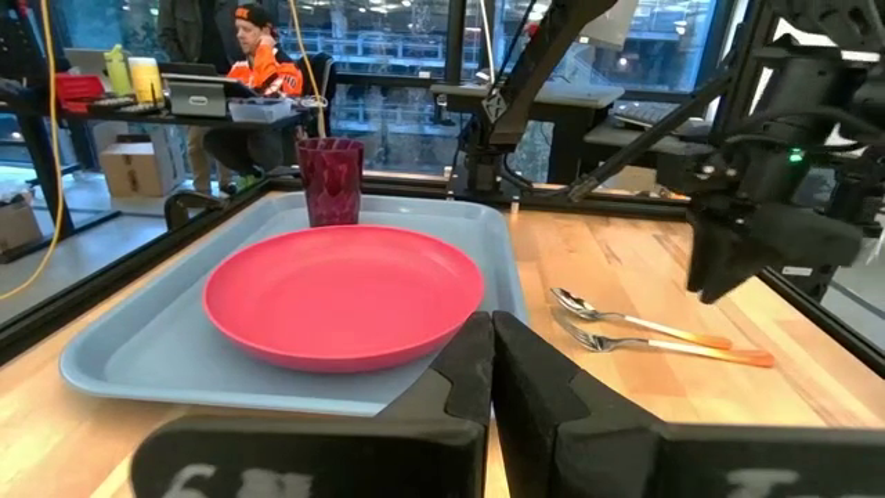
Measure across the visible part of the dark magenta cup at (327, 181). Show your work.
Real size ~ 7.5 cm
Edges: (303, 181), (360, 181)
Apparent size = 360 - 303 = 57 px
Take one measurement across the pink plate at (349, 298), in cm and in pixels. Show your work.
Real size ~ 24.6 cm
Edges: (203, 298), (480, 298)
Apparent size = 480 - 203 = 277 px
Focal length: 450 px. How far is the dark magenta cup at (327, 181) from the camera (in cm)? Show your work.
Depth = focal length * real size / apparent size = 450 * 7.5 / 57 = 59.2 cm
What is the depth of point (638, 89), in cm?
332.1
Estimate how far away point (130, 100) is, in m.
2.00
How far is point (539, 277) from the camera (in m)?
0.55
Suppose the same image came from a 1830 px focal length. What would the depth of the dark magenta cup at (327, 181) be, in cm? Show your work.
Depth = focal length * real size / apparent size = 1830 * 7.5 / 57 = 240.8 cm
